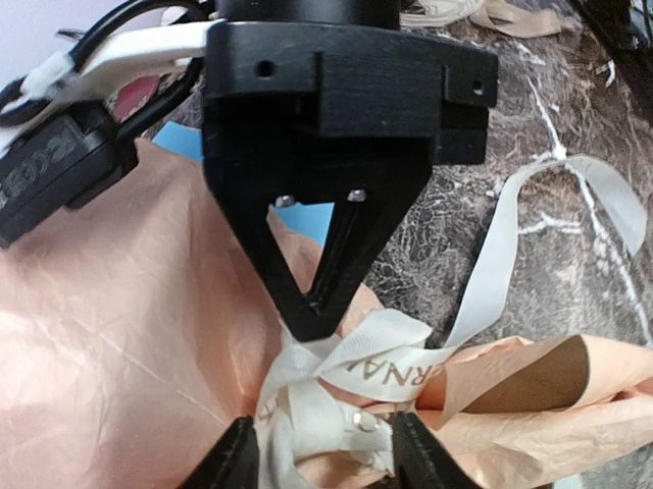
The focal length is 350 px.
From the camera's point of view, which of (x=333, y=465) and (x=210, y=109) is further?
(x=333, y=465)

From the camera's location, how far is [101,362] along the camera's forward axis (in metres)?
0.091

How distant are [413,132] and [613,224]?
221 mm

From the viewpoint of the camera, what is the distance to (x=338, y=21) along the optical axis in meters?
0.070

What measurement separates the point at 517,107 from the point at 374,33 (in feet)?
0.892

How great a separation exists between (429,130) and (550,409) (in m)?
0.092

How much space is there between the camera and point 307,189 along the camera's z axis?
0.295ft

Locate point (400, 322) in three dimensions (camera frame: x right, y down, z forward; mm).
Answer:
(27, 25, 110)

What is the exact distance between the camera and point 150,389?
99 millimetres

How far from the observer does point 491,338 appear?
0.592 ft

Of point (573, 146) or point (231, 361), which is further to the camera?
point (573, 146)

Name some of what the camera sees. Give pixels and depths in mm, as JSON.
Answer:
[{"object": "cream lettered ribbon", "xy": [393, 357], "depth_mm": 109}]

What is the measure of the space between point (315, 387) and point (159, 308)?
2.44 inches

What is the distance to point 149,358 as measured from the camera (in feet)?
0.339

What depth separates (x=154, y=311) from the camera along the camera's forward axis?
4.51 inches

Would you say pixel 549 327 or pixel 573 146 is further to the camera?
pixel 573 146

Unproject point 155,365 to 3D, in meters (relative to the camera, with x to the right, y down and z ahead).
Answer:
(-0.054, 0.040, 0.104)

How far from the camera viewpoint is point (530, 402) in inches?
3.49
